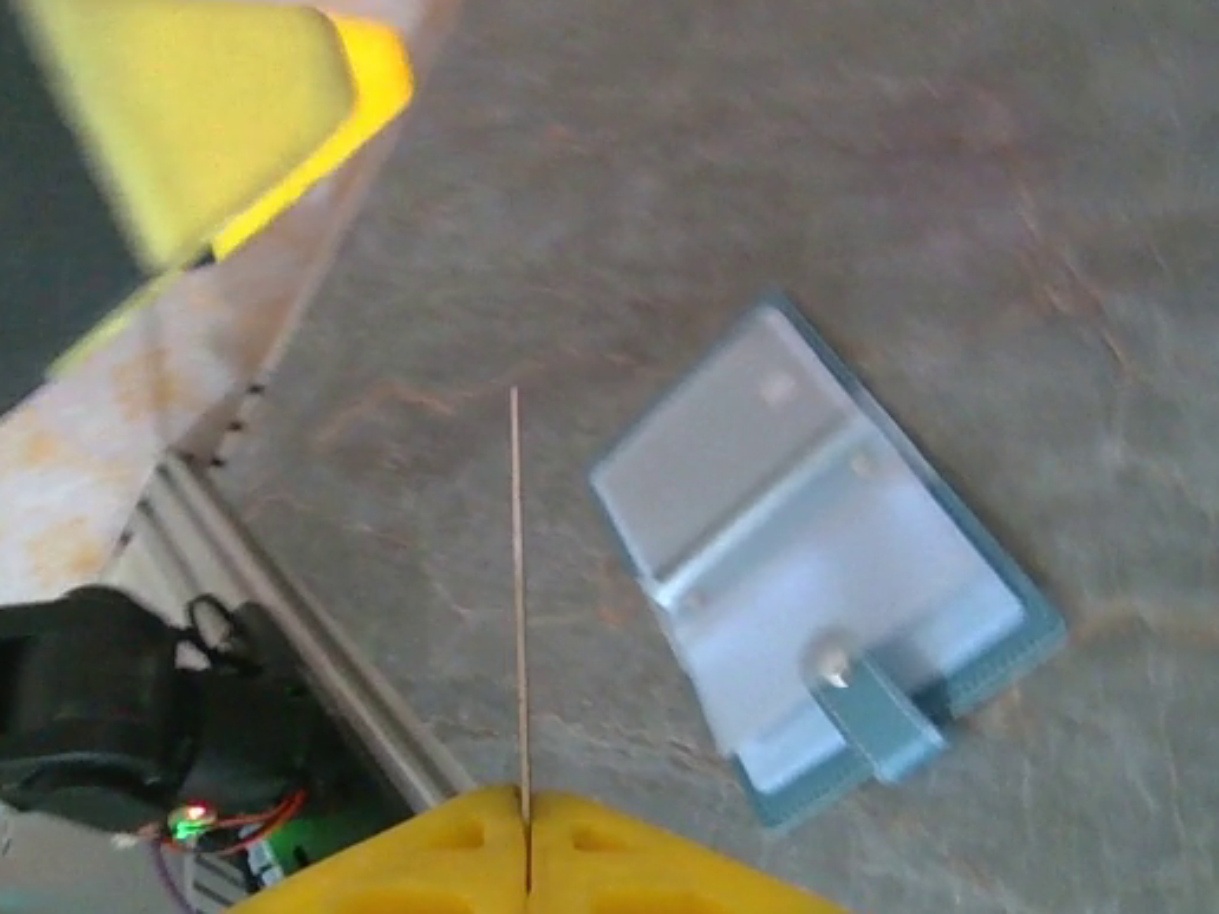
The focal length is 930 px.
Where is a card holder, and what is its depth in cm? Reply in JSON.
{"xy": [823, 582], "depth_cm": 28.0}
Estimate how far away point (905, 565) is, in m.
0.266
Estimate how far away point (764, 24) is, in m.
0.389
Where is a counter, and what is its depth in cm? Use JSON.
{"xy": [953, 168], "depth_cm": 30.6}
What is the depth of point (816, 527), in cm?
29.1
